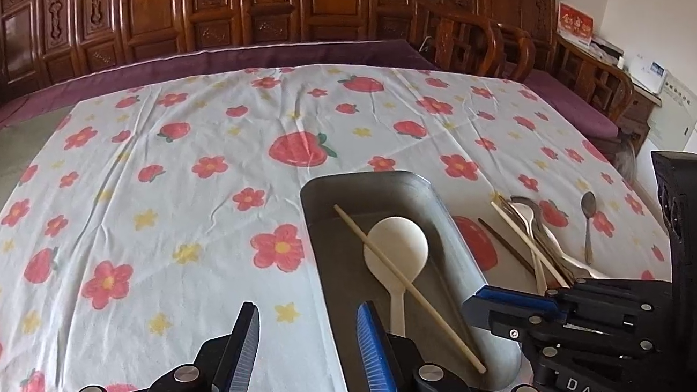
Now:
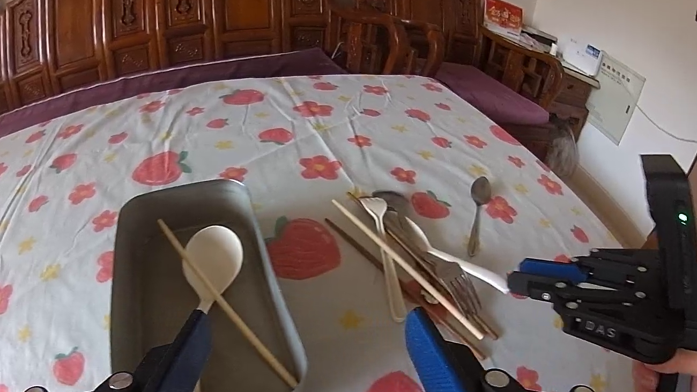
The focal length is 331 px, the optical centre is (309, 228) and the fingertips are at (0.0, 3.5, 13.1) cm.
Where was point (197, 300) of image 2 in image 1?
[384, 291]
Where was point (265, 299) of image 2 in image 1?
[445, 292]
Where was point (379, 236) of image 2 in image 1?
[530, 239]
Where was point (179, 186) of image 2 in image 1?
[356, 173]
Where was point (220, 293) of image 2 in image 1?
[412, 284]
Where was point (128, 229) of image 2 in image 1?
[306, 213]
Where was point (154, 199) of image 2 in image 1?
[330, 182]
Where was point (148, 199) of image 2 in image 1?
[324, 182]
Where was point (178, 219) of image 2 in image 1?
[352, 206]
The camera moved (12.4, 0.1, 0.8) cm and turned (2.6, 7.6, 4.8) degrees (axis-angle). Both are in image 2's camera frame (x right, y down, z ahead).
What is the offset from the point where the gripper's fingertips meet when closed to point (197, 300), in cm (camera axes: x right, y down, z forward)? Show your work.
Same point in image 1: (384, 291)
Lens distortion: small
Without the rotation = (384, 291) rotated by (-2.6, -7.6, -4.8) degrees = (345, 301)
Shift in x = 345 − 197 = 148 px
Pixels from centre = 345 − 309 = 36 px
Depth = (focal length × move right − pixels from centre × move ahead) ÷ shift = (331 × 12.4 − 36 × 0.8) ÷ 148 = (4104.4 − 28.8) ÷ 148 = 4075.6 ÷ 148 = 27.5 cm
Right of the camera ≈ -9.9 cm
Down from the camera ≈ 6.3 cm
From the fingertips = (right, down, depth) − fingertips = (-9.9, 6.3, 27.5) − (0.0, 3.5, 13.1) = (-9.9, 2.8, 14.4) cm
Would closing now pinch that exact spot? no
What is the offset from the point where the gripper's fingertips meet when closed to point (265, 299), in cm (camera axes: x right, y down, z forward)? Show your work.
Same point in image 1: (445, 292)
Lens distortion: too large to triangulate
Depth ≈ 27.2 cm
Right of the camera = (x − centre x) × depth ÷ focal length = (265 − 309) × 27.2 ÷ 331 = -3.6 cm
Down from the camera = (y − centre y) × depth ÷ focal length = (299 − 228) × 27.2 ÷ 331 = 5.8 cm
From the fingertips = (right, down, depth) − fingertips = (-3.6, 5.8, 27.2) − (0.0, 3.5, 13.1) = (-3.6, 2.3, 14.1) cm
Would closing now pinch that exact spot? no
